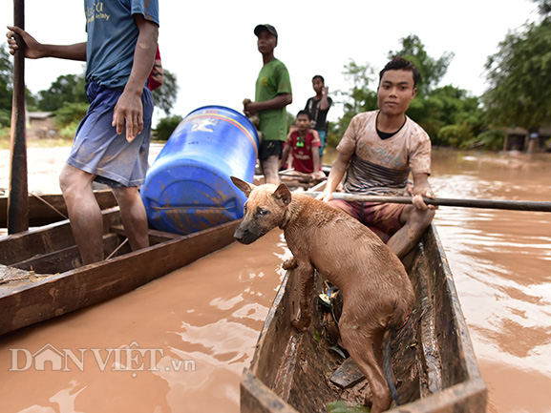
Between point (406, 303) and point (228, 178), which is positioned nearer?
point (406, 303)

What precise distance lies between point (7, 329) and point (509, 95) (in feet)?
84.7

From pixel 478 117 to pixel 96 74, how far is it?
37.0 m

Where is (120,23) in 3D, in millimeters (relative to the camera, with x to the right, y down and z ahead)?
(-1156, -1372, 2537)

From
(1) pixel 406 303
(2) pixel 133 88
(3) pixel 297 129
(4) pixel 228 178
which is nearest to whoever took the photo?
(1) pixel 406 303

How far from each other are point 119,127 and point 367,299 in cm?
205

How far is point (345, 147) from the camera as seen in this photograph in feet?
10.2

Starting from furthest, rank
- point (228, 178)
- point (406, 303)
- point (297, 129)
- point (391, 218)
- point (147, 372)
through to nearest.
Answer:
point (297, 129)
point (228, 178)
point (391, 218)
point (147, 372)
point (406, 303)

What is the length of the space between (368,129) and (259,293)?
1726 mm

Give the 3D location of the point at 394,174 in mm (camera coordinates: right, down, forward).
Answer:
(1063, -289, 2991)

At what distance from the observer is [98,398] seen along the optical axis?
1664 mm

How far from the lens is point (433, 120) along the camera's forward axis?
3670 cm

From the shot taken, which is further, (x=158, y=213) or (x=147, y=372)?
(x=158, y=213)

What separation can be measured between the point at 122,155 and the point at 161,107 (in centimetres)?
5363

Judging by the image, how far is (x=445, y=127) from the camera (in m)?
34.5

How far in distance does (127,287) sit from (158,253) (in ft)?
1.13

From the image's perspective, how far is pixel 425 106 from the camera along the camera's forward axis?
36.8 meters

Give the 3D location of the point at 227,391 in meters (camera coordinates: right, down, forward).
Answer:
(-0.24, 0.95, 1.73)

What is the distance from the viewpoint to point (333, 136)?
3849 cm

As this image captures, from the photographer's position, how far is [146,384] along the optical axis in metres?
1.77

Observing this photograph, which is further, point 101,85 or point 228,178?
point 228,178

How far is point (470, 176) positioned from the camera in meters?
11.7

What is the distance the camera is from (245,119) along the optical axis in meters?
4.23
